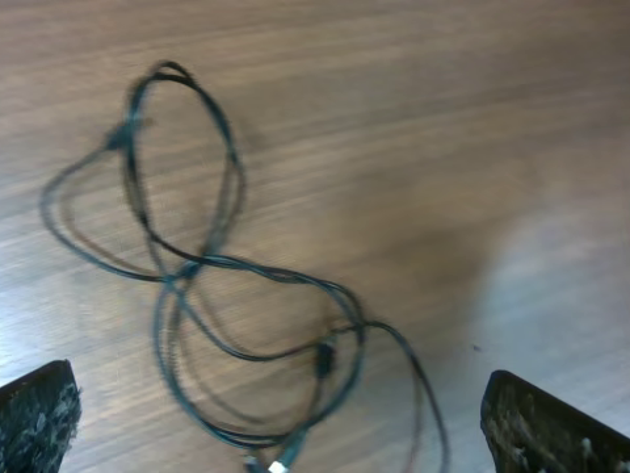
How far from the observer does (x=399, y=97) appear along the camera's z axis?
355 millimetres

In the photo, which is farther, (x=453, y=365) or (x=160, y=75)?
(x=453, y=365)

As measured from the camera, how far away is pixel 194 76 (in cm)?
30.5

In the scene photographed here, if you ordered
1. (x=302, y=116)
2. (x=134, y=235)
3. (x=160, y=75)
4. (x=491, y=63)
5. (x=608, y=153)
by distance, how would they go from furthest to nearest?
(x=608, y=153) → (x=491, y=63) → (x=302, y=116) → (x=160, y=75) → (x=134, y=235)

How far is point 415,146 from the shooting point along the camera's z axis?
1.158 feet

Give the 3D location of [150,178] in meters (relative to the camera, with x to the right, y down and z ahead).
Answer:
(-0.113, -0.040, 0.284)

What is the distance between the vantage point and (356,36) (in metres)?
0.352

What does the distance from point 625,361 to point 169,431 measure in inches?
15.02

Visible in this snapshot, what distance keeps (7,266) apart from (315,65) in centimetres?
26.0

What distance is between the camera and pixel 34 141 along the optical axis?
0.265 meters

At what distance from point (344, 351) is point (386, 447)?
0.075 metres

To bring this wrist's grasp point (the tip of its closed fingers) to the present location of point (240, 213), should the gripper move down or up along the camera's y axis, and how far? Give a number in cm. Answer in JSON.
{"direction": "up", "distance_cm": 5.0}

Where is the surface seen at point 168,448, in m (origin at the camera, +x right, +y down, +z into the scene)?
(-0.093, 0.135, 0.263)

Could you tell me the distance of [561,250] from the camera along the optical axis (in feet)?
1.254

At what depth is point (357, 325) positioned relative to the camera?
31.4 cm

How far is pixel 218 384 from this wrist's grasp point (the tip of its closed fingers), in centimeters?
20.2

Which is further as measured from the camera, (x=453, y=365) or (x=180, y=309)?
(x=453, y=365)

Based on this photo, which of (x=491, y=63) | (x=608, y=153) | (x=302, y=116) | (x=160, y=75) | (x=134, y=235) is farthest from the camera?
(x=608, y=153)

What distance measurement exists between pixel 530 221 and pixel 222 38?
295 millimetres

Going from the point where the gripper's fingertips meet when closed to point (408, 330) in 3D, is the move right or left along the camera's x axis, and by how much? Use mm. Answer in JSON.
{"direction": "right", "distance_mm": 78}

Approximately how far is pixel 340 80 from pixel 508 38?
0.178 meters

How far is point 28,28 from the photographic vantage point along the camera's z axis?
0.274 metres

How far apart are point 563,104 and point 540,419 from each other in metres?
0.412

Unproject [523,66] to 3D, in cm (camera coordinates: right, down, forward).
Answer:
(19.0, -15.6, 40.1)

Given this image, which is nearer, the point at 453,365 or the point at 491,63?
the point at 453,365

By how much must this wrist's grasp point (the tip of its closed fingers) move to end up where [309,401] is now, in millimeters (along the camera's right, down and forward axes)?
(3, 80, 200)

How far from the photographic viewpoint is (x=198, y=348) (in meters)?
0.277
